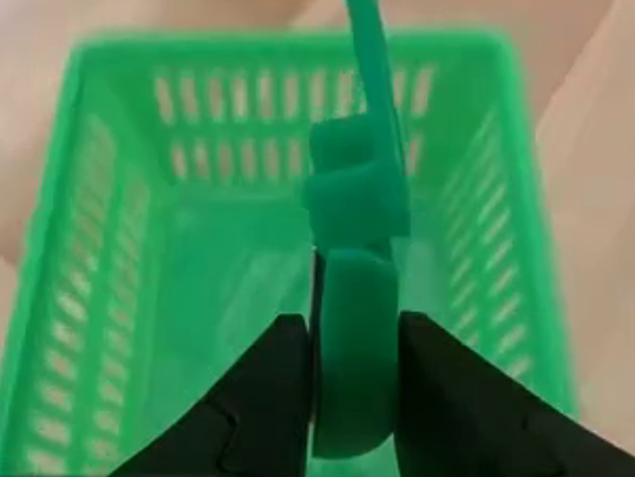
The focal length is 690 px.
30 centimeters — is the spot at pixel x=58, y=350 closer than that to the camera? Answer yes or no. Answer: Yes
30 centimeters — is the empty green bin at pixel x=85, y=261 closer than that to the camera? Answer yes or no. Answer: Yes
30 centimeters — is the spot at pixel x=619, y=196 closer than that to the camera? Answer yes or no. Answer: Yes
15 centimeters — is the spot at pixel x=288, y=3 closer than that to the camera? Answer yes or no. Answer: No
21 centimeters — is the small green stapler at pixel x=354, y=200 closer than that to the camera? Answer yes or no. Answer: Yes
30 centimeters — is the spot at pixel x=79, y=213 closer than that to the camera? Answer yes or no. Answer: Yes
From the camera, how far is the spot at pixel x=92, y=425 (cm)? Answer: It's 16.8 centimeters away.
